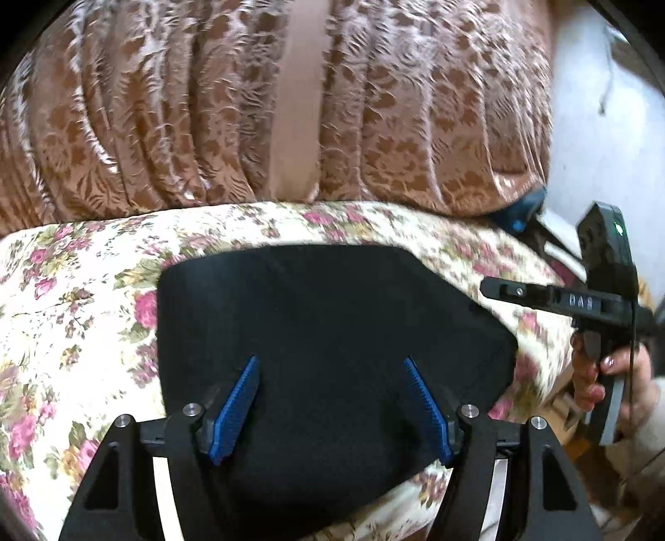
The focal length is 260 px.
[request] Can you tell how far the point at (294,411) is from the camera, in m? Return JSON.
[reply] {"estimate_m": 0.118}
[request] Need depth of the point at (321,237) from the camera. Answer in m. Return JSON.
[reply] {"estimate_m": 0.456}
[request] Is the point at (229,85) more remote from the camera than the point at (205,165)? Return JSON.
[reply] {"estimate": false}
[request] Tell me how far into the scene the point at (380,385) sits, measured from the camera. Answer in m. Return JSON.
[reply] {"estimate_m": 0.142}
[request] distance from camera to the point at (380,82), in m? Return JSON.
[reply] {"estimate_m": 0.466}
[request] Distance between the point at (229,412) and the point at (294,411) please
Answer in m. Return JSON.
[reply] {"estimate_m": 0.052}
